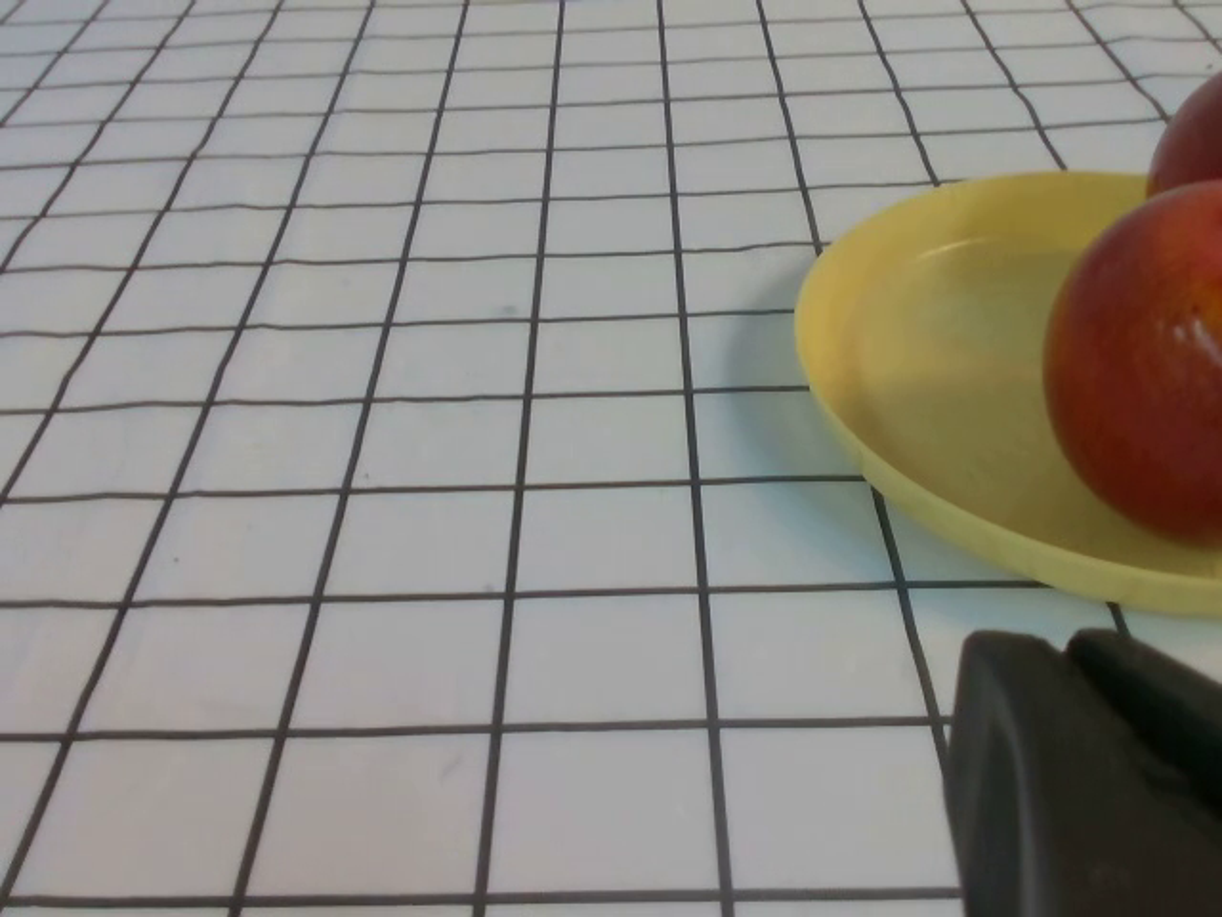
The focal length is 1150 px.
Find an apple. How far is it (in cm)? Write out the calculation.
Pixel: (1135, 323)
Edge pixels: (1132, 213), (1132, 518)
Span in pixels = 518 - 213 = 305 px
Physical span: about 6.9 cm
Depth = focal length * physical span / span in pixels = 1150 * 6.9 / 305 = 26.0 cm
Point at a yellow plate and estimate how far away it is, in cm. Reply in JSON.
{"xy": [923, 310], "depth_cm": 35.5}
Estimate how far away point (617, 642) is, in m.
0.268
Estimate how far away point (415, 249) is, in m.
0.404
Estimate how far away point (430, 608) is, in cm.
28.0
